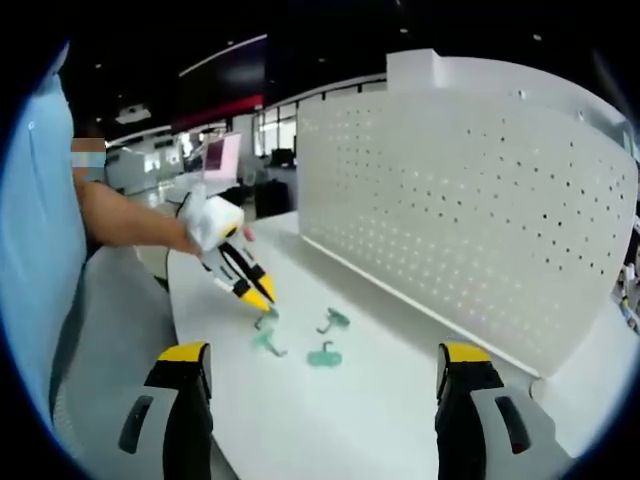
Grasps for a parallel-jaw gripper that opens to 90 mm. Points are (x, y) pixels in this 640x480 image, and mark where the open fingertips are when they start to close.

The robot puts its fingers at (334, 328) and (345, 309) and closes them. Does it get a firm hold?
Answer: Yes

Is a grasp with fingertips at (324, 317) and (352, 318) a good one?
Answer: No

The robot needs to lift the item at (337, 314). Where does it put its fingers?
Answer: [[330, 326], [346, 309]]

